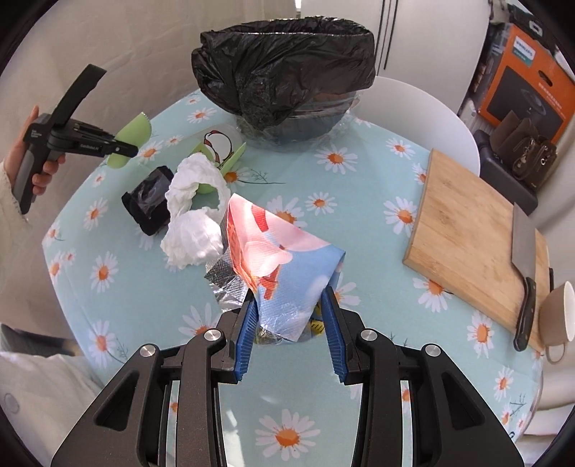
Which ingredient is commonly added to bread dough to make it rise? Yeast
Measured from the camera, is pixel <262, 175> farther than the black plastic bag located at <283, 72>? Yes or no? Yes
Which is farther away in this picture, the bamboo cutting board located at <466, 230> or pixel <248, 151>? Pixel <248, 151>
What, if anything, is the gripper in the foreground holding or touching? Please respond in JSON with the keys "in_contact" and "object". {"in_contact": true, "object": "crumpled wrapper with red, white and pale blue areas"}
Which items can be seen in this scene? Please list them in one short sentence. The scene contains a floral tablecloth, a container lined with a black bag, crumpled waste, a wooden cutting board, a knife, a white chair and two grippers.
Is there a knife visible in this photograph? Yes, a knife is visible in the photograph.
